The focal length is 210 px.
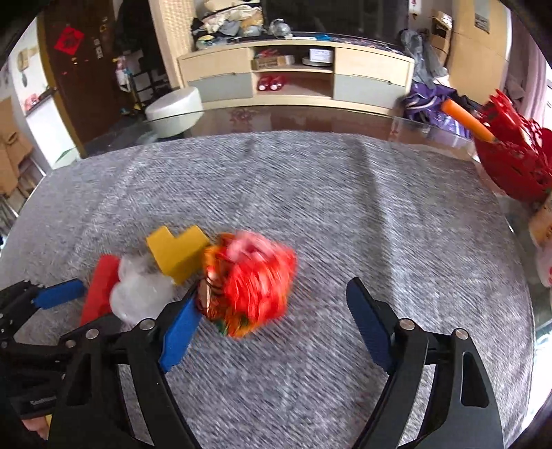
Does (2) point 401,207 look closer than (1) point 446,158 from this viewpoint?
Yes

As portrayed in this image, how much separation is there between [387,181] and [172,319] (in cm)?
21.0

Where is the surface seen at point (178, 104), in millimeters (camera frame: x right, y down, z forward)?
(-517, -650, 908)

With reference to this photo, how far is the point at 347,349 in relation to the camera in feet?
0.351

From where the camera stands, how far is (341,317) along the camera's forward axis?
0.119 meters

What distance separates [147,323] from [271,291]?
0.061 metres

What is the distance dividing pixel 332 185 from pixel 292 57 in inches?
54.27

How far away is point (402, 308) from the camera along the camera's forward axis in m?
0.116

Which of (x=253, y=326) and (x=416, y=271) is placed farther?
(x=416, y=271)

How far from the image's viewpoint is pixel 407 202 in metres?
0.172

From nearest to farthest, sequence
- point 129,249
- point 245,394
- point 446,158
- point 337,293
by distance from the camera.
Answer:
1. point 245,394
2. point 337,293
3. point 129,249
4. point 446,158

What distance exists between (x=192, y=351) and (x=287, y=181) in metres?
0.161

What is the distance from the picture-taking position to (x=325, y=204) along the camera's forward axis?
0.576ft

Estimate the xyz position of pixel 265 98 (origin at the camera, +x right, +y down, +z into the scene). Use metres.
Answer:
(-0.063, -0.830, 1.194)

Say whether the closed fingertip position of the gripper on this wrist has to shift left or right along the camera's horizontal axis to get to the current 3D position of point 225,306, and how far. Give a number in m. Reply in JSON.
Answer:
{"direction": "left", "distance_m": 0.025}

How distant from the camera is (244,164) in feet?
0.711

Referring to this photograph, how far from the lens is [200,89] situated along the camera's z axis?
115.1cm

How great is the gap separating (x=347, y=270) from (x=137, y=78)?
2.292 m

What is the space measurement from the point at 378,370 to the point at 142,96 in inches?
93.13

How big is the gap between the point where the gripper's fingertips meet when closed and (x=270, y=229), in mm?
49

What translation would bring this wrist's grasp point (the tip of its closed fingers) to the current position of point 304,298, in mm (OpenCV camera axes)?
(17, 9, 0)

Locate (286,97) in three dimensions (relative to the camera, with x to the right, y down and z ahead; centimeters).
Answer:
(7.0, -82.2, 117.0)

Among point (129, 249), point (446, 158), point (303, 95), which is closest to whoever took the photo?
point (129, 249)

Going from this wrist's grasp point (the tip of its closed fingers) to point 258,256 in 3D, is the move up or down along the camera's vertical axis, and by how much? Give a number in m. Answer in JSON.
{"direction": "up", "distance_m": 0.021}

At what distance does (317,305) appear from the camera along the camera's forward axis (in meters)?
0.126

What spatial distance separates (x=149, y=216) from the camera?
182 mm

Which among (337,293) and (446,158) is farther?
(446,158)
